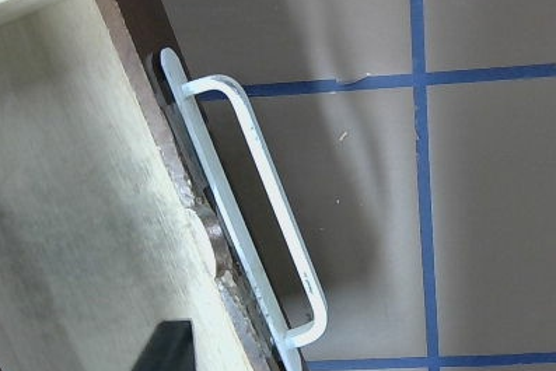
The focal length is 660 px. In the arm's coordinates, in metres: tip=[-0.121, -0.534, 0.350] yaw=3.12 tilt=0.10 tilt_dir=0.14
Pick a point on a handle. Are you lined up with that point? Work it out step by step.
Handle: at (287, 339)
Spot straight below the gripper: (413, 119)
Error right in the image ≈ -0.069 m
Error up in the image ≈ -0.107 m
Image right, in the arm's axes = (cos(yaw), sin(yaw)) = (cos(3.12), sin(3.12)) = (-1.000, 0.022)
Image up, in the arm's axes = (-sin(yaw), cos(yaw)) = (-0.022, -1.000)
Move = error right * image right + error up * image up = -0.069 * (-1.000, 0.022) + (-0.107) * (-0.022, -1.000) = (0.071, 0.105) m
Target = tip + move = (-0.121, -0.534) + (0.071, 0.105) = (-0.050, -0.429) m
Length of the move = sqrt(0.071^2 + 0.105^2) = 0.127 m
Lined up (within 0.02 m)? 0.127 >= 0.02, so no
